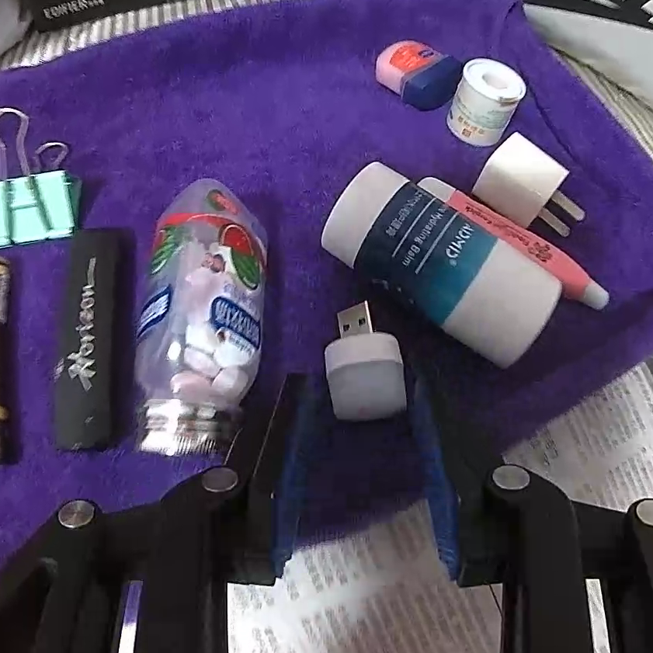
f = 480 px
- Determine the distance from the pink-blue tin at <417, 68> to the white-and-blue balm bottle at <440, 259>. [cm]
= 11.4
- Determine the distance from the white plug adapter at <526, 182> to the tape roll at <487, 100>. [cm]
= 4.4
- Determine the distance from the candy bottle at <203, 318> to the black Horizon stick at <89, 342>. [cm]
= 4.9
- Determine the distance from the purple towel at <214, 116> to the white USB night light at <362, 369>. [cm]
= 13.8
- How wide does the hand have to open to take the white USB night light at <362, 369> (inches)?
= 0.9
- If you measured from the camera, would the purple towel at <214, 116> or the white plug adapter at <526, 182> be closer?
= white plug adapter
